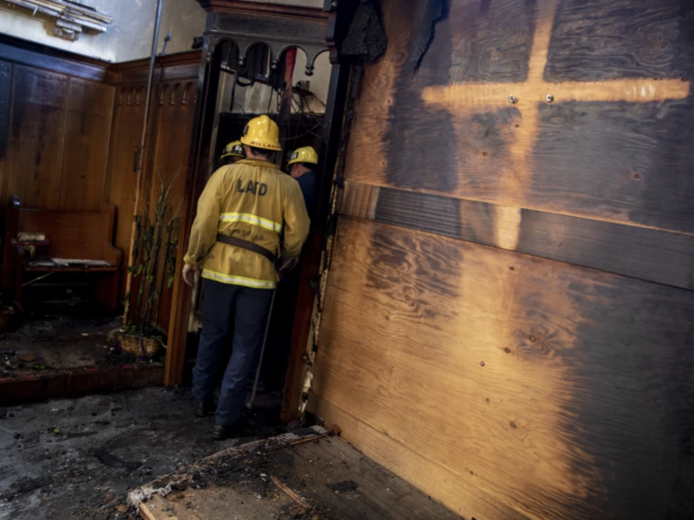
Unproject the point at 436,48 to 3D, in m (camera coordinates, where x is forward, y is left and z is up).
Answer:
(3.30, -0.56, 1.32)

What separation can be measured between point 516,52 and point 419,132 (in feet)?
2.43

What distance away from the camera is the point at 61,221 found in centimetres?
648

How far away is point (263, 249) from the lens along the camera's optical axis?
12.8ft

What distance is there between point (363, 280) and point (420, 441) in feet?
3.63

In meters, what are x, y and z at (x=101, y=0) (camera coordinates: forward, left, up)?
(6.85, 3.13, 3.31)

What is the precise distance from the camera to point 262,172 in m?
3.91

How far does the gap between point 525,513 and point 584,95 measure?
2.11m

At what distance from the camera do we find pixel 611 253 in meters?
2.42

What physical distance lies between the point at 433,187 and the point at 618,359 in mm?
1407

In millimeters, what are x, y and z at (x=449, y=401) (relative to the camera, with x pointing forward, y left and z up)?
(3040, -591, -814)

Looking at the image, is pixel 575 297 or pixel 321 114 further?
pixel 321 114

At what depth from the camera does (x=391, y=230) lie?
11.3 feet

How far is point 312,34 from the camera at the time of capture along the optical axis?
4128mm

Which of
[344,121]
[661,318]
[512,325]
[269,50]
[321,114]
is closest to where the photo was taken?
[661,318]

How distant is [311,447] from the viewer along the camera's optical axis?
349 centimetres

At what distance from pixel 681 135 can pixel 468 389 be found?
1.62 m

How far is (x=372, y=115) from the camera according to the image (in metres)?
3.69

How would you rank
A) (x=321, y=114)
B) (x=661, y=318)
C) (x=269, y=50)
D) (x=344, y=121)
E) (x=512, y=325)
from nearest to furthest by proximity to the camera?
(x=661, y=318), (x=512, y=325), (x=344, y=121), (x=269, y=50), (x=321, y=114)

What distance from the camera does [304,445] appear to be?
3511 mm

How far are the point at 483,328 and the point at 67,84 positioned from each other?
6.18 meters

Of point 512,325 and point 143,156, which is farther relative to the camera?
point 143,156

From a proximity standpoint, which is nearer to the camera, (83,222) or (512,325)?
(512,325)
